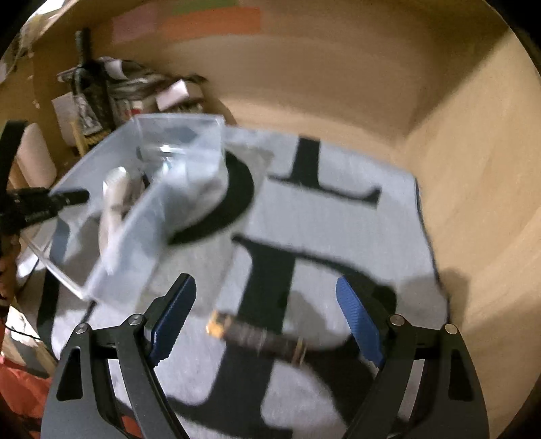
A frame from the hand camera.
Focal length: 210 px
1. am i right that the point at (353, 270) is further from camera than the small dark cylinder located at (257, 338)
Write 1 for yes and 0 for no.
1
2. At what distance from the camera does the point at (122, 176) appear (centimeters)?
21.6 centimeters
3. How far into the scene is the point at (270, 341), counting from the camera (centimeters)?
14.5 centimeters
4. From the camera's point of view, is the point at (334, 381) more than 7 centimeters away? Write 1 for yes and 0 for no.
1
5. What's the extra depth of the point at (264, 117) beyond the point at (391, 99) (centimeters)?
10.2 centimeters
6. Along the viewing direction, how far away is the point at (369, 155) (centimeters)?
32.8 centimeters
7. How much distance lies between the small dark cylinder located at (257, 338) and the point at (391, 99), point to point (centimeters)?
43.2 centimeters
